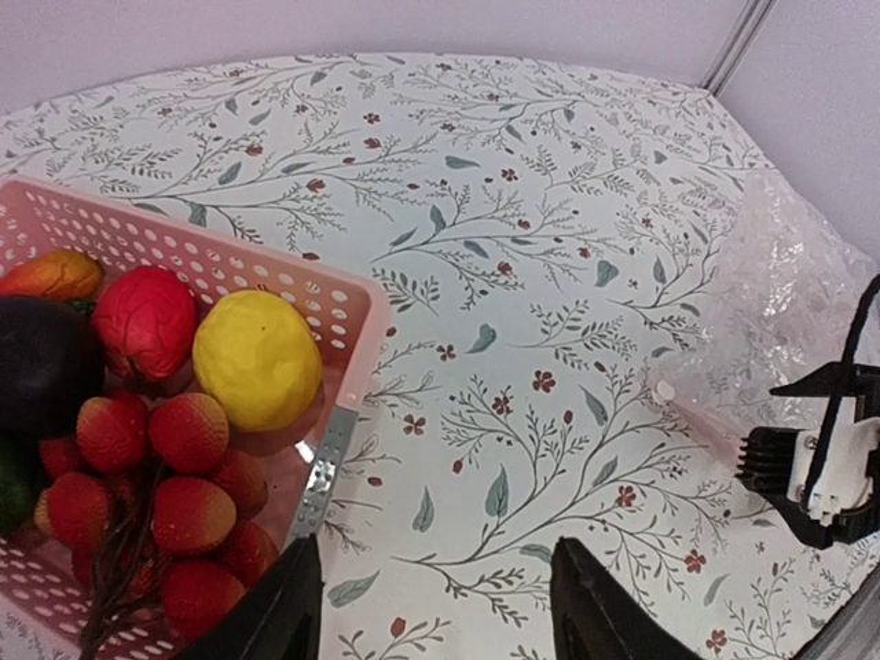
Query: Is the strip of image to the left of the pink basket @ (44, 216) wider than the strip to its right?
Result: No
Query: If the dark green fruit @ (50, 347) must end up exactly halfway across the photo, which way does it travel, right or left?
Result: Right
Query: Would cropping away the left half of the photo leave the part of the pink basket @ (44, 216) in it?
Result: No
